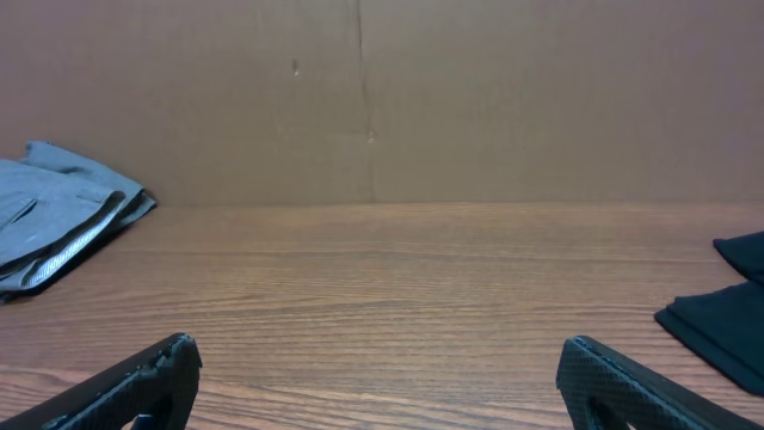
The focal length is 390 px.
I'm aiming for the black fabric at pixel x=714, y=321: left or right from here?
right
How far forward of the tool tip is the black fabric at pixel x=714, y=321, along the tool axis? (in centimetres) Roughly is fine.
20
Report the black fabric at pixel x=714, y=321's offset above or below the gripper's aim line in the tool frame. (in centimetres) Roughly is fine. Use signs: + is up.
-16
